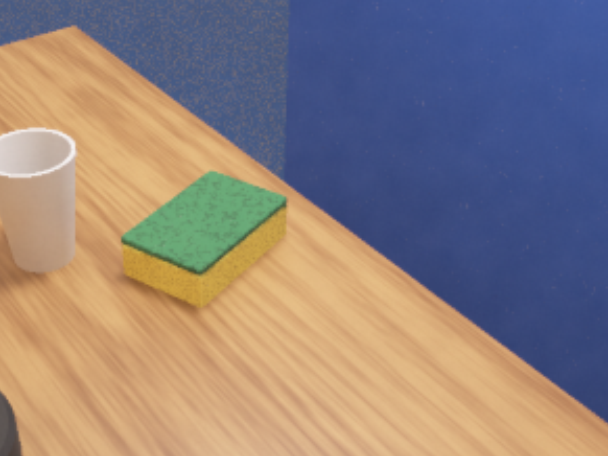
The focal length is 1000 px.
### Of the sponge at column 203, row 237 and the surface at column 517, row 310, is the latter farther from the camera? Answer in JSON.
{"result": true}

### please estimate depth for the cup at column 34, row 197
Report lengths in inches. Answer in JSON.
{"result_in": 27.6}

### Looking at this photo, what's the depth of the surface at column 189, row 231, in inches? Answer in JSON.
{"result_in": 28.9}

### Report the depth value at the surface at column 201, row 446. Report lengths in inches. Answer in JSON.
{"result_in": 23.8}

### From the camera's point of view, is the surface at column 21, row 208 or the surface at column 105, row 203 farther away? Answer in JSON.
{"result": "surface at column 105, row 203"}

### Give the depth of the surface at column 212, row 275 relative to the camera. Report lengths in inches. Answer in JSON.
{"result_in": 28.0}

